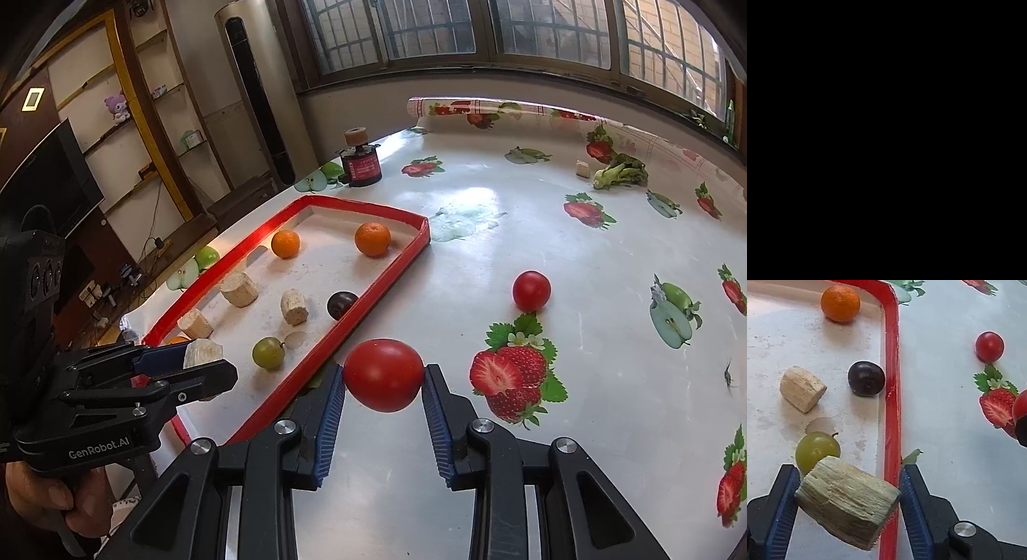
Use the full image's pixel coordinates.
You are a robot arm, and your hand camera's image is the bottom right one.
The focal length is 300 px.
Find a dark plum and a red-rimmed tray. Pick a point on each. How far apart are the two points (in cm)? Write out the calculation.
Dark plum: pixel (866, 378), depth ~ 21.9 cm
Red-rimmed tray: pixel (891, 378), depth ~ 22.5 cm
Difference in the image plane ~ 2.0 cm
Depth difference = 22.5 - 21.9 = 0.6 cm
Straight-line distance = sqrt(difference in the image plane**2 + depth difference**2) = sqrt(2.0**2 + 0.6**2) = 2.1 cm
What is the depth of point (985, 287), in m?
0.422
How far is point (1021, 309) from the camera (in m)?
0.409
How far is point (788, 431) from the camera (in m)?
0.199
